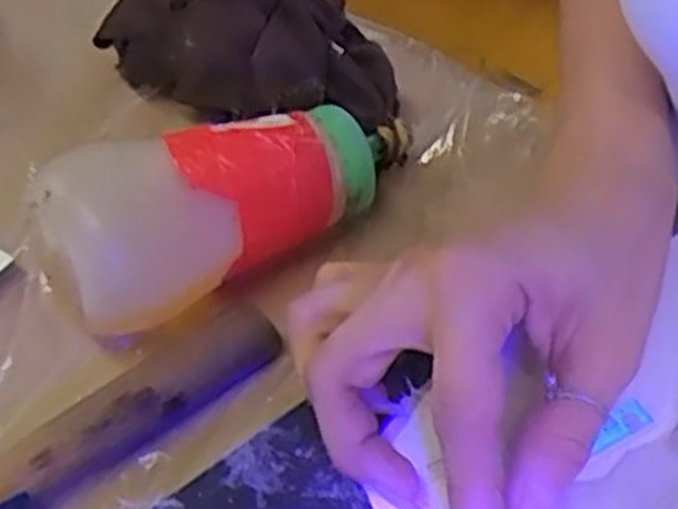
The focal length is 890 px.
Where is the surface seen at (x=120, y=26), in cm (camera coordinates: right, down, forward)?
(-9.8, -10.2, 42.7)

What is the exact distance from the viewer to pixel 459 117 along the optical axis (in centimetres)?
42.7

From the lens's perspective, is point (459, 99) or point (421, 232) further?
point (459, 99)

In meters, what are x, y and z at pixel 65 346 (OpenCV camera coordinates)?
(-0.099, 0.034, 0.326)

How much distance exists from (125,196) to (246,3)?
0.423 feet

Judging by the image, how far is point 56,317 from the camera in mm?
337

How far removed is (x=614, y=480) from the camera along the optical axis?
0.261 metres

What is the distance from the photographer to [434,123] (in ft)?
1.390

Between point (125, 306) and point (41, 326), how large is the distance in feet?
0.158

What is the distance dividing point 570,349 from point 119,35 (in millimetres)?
271

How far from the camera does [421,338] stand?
0.829 feet

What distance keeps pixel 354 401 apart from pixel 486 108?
0.727 feet

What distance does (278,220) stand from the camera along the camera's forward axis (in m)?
0.334

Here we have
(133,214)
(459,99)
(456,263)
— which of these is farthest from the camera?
(459,99)

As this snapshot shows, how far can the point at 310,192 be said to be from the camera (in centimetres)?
34.1

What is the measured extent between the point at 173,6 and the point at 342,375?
0.738 ft

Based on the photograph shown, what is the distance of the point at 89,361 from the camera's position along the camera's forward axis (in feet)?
1.055

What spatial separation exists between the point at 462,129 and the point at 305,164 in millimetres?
108

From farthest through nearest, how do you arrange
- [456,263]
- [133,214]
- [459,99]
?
[459,99], [133,214], [456,263]

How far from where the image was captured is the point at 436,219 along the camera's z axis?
0.381m

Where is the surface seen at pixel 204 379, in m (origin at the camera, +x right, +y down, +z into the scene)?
(-0.046, 0.043, 0.308)

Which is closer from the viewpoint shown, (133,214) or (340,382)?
(340,382)

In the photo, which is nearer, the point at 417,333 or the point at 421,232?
the point at 417,333
